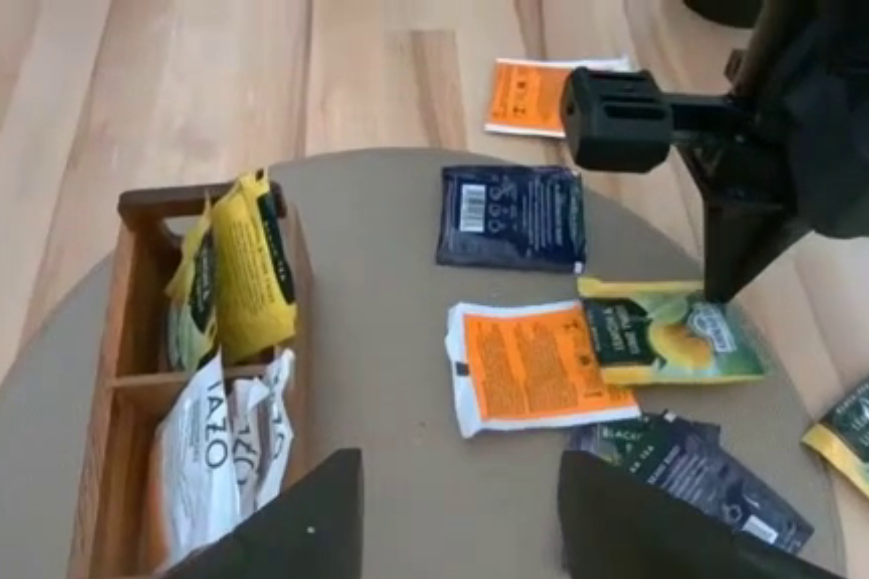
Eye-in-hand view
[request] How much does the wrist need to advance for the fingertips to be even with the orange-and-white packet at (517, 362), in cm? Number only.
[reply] 18.7
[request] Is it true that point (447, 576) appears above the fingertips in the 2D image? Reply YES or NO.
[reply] NO
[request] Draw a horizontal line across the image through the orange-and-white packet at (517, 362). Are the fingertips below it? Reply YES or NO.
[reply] YES
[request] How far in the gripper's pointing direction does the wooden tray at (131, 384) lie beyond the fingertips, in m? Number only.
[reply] 0.136
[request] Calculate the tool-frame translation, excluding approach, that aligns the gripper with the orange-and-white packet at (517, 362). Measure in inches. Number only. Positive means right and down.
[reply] (1.6, 1.9)
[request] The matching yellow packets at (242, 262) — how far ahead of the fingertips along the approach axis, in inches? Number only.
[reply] 6.4
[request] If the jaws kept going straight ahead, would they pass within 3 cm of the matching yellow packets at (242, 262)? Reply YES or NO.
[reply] NO
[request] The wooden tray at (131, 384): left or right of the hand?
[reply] left
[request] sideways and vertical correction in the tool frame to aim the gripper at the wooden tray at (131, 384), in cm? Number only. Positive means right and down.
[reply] (-11.7, 3.9)
